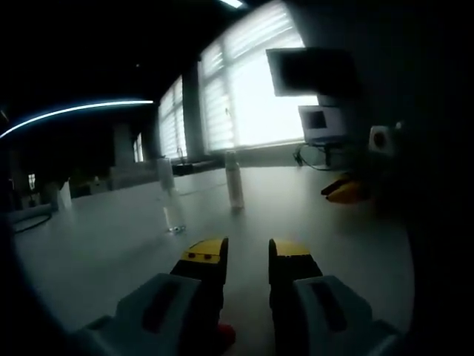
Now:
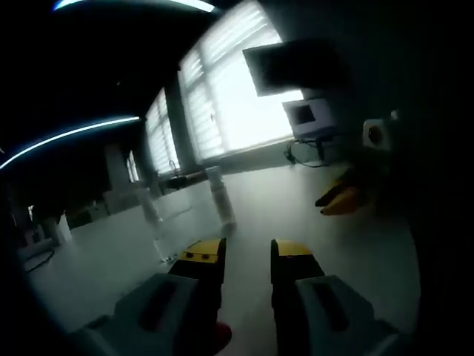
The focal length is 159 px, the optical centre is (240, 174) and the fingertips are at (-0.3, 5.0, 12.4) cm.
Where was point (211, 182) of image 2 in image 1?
[227, 163]
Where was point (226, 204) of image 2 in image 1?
[237, 186]
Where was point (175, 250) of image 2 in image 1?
[182, 224]
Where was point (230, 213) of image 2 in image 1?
[240, 196]
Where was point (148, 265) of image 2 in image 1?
[152, 235]
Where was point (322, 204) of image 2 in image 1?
[327, 193]
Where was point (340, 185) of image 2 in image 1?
[344, 179]
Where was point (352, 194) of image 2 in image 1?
[355, 187]
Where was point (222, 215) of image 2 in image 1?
[232, 196]
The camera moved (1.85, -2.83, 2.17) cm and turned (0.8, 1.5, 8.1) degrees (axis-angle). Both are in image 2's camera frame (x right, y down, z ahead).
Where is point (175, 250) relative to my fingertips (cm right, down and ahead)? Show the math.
Match in image 1: (182, 224)
Lens distortion: too large to triangulate
Estimated depth ≈ 27.5 cm
Right of the camera ≈ -13.3 cm
Down from the camera ≈ 15.4 cm
Offset = (right, down, depth) - fingertips = (-13.3, 15.4, 27.5) - (-0.3, 5.0, 12.4) = (-13.0, 10.4, 15.1) cm
Between the fingers? no
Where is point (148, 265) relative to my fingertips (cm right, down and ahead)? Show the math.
Match in image 1: (152, 235)
Lens distortion: too large to triangulate
Estimated depth ≈ 22.5 cm
Right of the camera ≈ -17.5 cm
Down from the camera ≈ 17.1 cm
Offset = (right, down, depth) - fingertips = (-17.5, 17.1, 22.5) - (-0.3, 5.0, 12.4) = (-17.2, 12.1, 10.1) cm
Between the fingers? no
